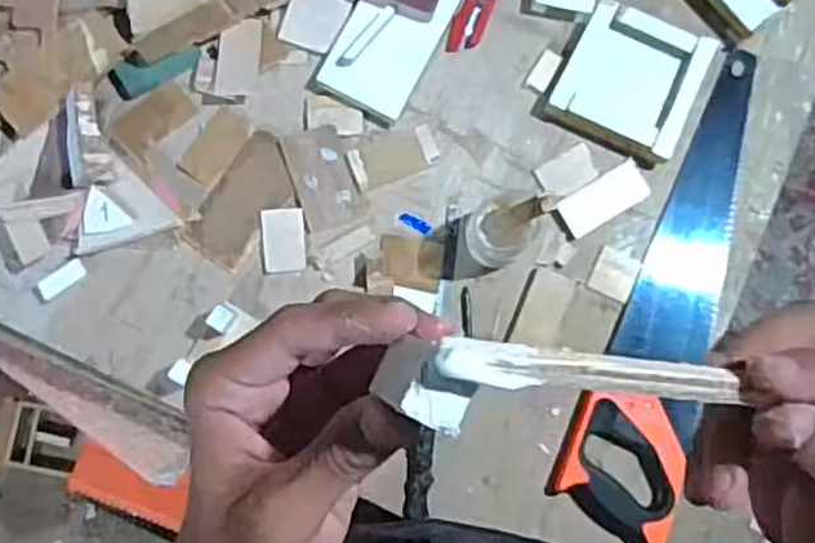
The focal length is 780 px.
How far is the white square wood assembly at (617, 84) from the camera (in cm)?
84.0
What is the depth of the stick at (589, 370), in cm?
22.8
